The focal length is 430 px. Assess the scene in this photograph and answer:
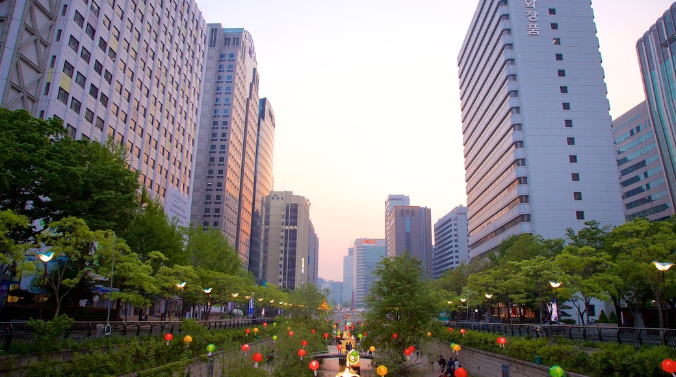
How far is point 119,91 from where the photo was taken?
197ft

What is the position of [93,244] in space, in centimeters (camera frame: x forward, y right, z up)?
(2955, -1693, -389)

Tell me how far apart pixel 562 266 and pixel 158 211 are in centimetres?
4103

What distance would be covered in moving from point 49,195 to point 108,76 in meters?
36.2

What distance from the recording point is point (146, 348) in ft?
79.9

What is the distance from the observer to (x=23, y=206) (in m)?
27.2

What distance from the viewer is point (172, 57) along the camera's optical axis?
78750 mm

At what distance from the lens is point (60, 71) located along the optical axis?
4672 cm

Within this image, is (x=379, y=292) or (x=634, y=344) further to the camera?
(x=379, y=292)

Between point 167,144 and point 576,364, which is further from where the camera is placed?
point 167,144

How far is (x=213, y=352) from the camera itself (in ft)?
112

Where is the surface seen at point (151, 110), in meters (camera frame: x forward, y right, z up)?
(69.69, -30.39, 12.68)

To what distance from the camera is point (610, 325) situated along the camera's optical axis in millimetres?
37219

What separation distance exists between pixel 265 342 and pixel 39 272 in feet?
107

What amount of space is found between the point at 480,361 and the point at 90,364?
32338 mm

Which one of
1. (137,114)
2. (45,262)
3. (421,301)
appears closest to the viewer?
(45,262)

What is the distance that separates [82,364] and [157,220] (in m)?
23.9

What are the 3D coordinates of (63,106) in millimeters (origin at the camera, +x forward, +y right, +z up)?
(47438, -30511, 9063)

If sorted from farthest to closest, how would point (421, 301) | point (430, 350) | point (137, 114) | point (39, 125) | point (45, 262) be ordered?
point (137, 114)
point (430, 350)
point (421, 301)
point (39, 125)
point (45, 262)

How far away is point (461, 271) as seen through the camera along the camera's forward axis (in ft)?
253

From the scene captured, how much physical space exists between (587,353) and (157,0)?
3049 inches

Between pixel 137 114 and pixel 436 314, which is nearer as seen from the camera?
pixel 436 314

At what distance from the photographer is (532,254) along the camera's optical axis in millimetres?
57375
